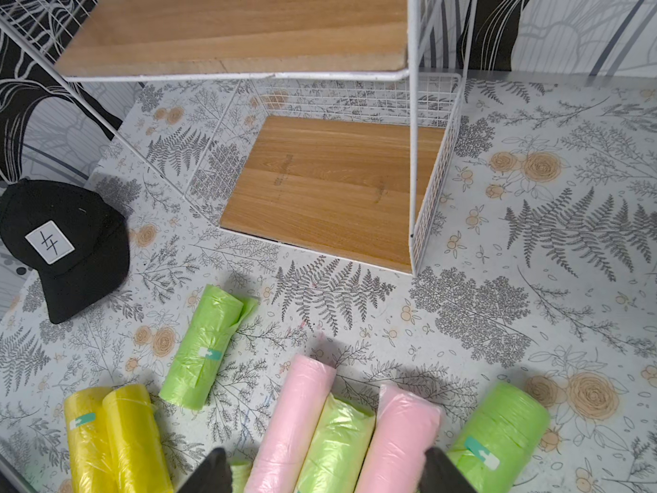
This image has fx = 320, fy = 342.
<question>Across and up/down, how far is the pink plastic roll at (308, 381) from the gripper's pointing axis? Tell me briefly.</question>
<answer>Shift 19mm left and 142mm down.</answer>
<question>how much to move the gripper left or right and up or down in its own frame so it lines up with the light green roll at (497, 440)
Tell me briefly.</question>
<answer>It's 143mm right and 139mm down in the gripper's frame.</answer>
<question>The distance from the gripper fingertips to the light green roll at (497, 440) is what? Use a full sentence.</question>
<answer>Right now, the light green roll at (497, 440) is 233mm from the gripper tips.</answer>
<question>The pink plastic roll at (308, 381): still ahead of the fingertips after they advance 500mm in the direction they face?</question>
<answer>no</answer>
